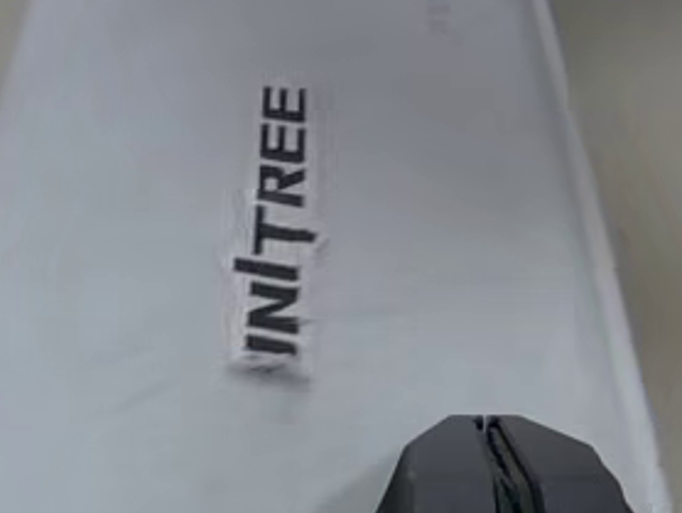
From the camera, how far is the spot at (575, 317)? Tell me briefly.
=> 12.5 centimetres from the camera.
the depth at the spot at (570, 123)? Tell me briefly.
=> Around 16.0 centimetres.
Is the spot at (192, 303) more than 8.1 centimetres from where the picture was taken? Yes or no?
=> Yes
Estimate the distance from the camera to the spot at (327, 236). Answer in a sentence.
=> It's about 12.4 centimetres away.
Distance from the spot at (327, 236) to the spot at (643, 423)? Tell me briefly.
=> About 4.7 centimetres apart.
Give an estimate of the distance between the spot at (79, 263) and the spot at (570, 123). Tell me briefly.
=> ~8.2 centimetres
Estimate the camera's range to the spot at (643, 423). Tell me briefly.
=> 12.2 centimetres or so.
Tell me how far into the scene the spot at (305, 416) sits, measured from the camera. Tell me briefly.
=> About 10.6 centimetres.
